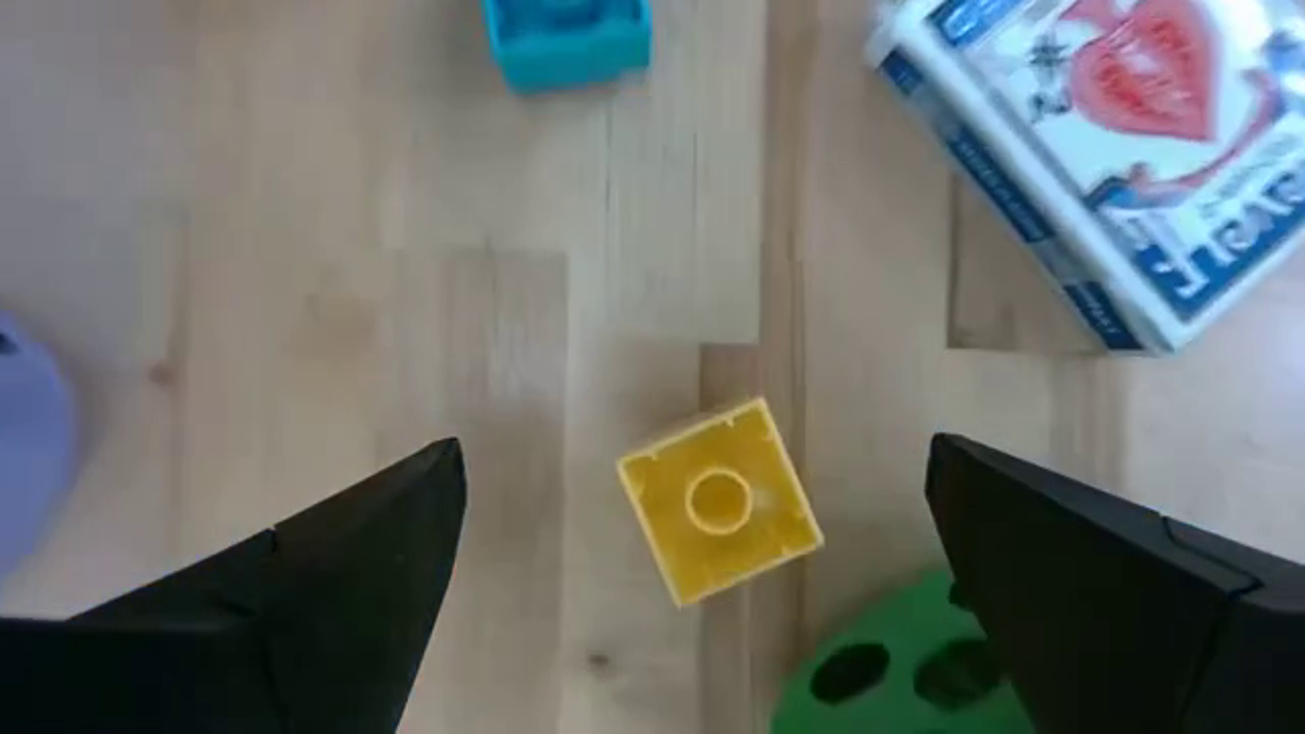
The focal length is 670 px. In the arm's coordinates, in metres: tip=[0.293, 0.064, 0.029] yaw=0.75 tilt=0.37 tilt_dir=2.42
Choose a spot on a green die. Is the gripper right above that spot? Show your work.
Green die: at (898, 663)
Spot straight below the gripper: (704, 451)
Gap right in the picture ~ 0.046 m
Gap up in the picture ~ -0.049 m
Picture right, in the arm's axes = (cos(yaw), sin(yaw)) = (cos(0.75), sin(0.75)) = (0.732, 0.682)
Picture up, in the arm's axes = (-sin(yaw), cos(yaw)) = (-0.682, 0.732)
Move = gap right * picture right + gap up * picture up = 0.046 * (0.732, 0.682) + (-0.049) * (-0.682, 0.732) = (0.067, -0.004) m
New position = tip + move = (0.293, 0.064) + (0.067, -0.004) = (0.360, 0.060) m
Distance to move = sqrt(0.067**2 + (-0.004)**2) = 0.067 m
Lined up (within 0.02 m)? 0.067 >= 0.02, so no
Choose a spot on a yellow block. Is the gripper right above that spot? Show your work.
Yellow block: at (718, 502)
Spot straight below the gripper: (704, 451)
Gap right in the picture ~ 0.003 m
Gap up in the picture ~ -0.011 m
Picture right, in the arm's axes = (cos(yaw), sin(yaw)) = (cos(0.75), sin(0.75)) = (0.732, 0.682)
Picture up, in the arm's axes = (-sin(yaw), cos(yaw)) = (-0.682, 0.732)
Move = gap right * picture right + gap up * picture up = 0.003 * (0.732, 0.682) + (-0.011) * (-0.682, 0.732) = (0.010, -0.006) m
New position = tip + move = (0.293, 0.064) + (0.010, -0.006) = (0.303, 0.058) m
Distance to move = sqrt(0.010**2 + (-0.006)**2) = 0.012 m
Lined up (within 0.02 m)? 0.012 < 0.02, so yes
